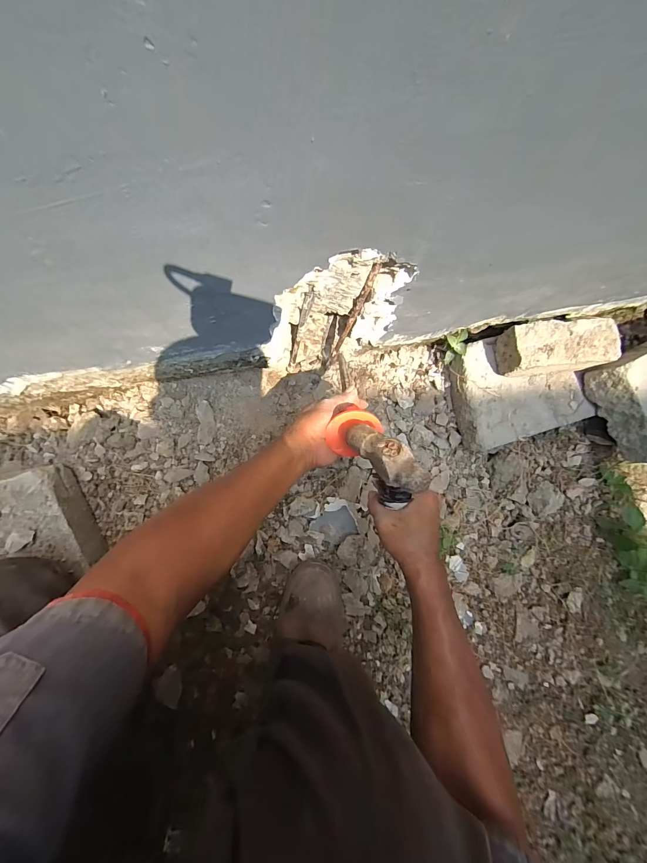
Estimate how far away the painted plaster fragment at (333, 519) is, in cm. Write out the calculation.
Edge pixels: (344, 500), (316, 535)
Real size ≈ 8.1 cm
Size in pixels = sqrt((344 - 316)^2 + (535 - 500)^2) = 45 px
Focal length ≈ 330 px
Depth = focal length * real size / size in pixels = 330 * 8.1 / 45 = 59.4 cm
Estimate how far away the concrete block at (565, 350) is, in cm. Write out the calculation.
Edge pixels: (493, 352), (620, 339)
Real size ≈ 23.2 cm
Size in pixels = sqrt((620 - 493)^2 + (352 - 339)^2) = 128 px
Depth = focal length * real size / size in pixels = 330 * 23.2 / 128 = 59.8 cm
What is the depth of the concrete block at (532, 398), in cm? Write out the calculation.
Edge pixels: (456, 422), (579, 378)
Real size ≈ 25.7 cm
Size in pixels = sqrt((579 - 456)^2 + (422 - 378)^2) = 131 px
Depth = focal length * real size / size in pixels = 330 * 25.7 / 131 = 64.7 cm
